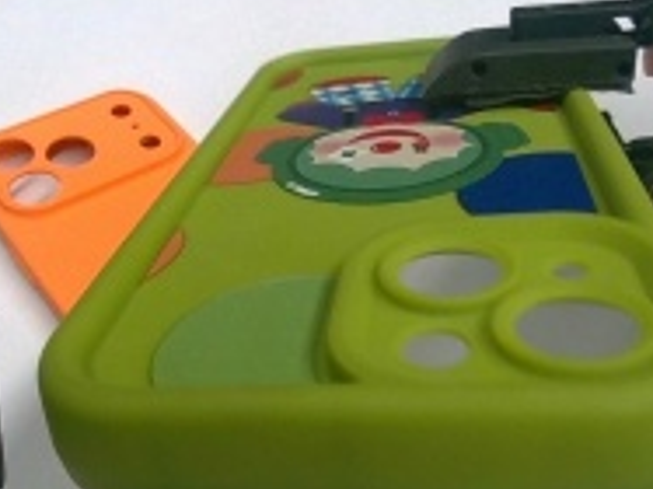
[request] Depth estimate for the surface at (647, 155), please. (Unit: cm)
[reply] 16.9cm.
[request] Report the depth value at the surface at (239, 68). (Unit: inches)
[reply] 12.7in.
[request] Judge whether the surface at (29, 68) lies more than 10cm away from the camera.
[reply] Yes.
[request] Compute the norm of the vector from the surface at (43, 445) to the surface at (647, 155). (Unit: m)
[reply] 0.168m.
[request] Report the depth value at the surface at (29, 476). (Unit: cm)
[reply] 19.5cm.
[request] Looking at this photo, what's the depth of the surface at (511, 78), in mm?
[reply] 163mm.
